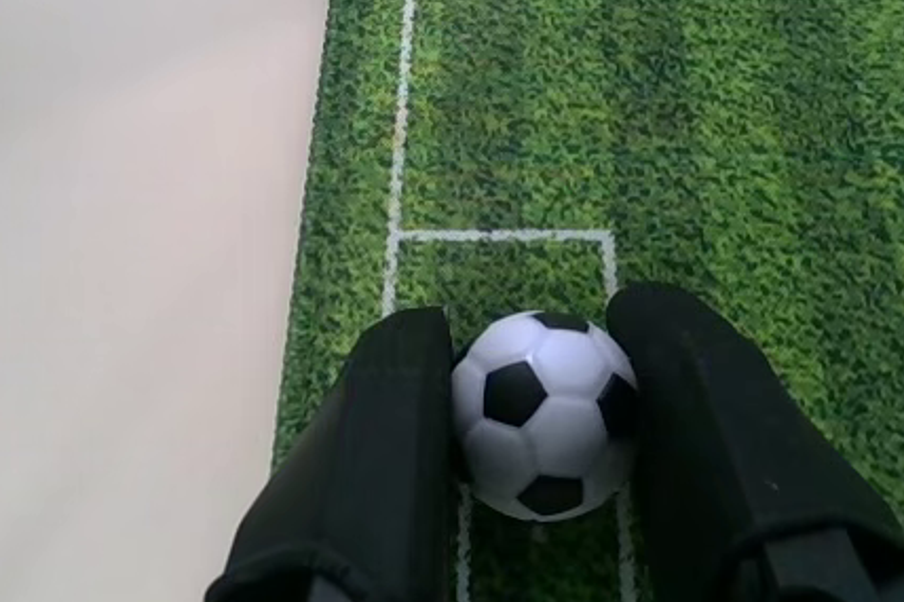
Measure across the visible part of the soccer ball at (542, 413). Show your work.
Physical size ≈ 2.0 cm
Endpoints: (542, 315), (542, 522)
Size in the image = 522 - 315 = 207 px
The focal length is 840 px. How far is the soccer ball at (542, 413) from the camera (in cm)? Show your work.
Depth = focal length · physical size / size in the image = 840 · 2.0 / 207 = 8.1 cm
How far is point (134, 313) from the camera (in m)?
0.114
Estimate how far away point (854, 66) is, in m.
0.127
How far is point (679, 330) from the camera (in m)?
0.081
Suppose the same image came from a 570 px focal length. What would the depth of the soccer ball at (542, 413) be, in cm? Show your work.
Depth = focal length · physical size / size in the image = 570 · 2.0 / 207 = 5.5 cm
